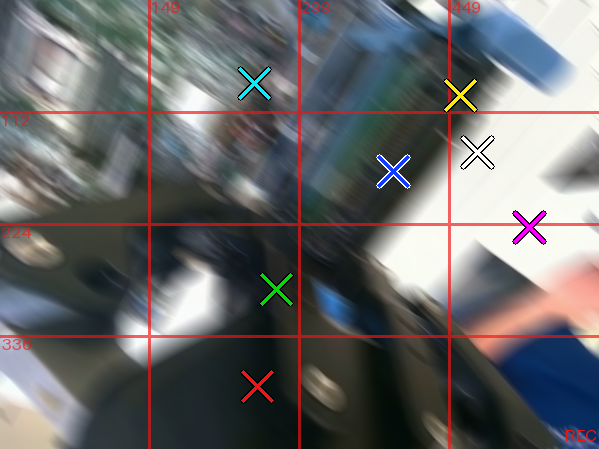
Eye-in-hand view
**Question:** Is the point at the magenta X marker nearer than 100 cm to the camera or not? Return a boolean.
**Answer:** True

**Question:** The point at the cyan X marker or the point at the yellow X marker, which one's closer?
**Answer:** point at the yellow X marker

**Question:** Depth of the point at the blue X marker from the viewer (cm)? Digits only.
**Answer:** 11.3

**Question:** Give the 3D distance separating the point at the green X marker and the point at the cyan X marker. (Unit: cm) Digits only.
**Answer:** 39.5

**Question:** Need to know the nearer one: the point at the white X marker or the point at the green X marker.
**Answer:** point at the green X marker

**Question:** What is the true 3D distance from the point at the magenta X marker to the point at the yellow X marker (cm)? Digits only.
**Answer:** 69.2

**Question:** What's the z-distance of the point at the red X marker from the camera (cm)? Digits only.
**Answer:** 6.9

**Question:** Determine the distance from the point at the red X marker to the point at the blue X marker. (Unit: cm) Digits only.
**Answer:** 7.4

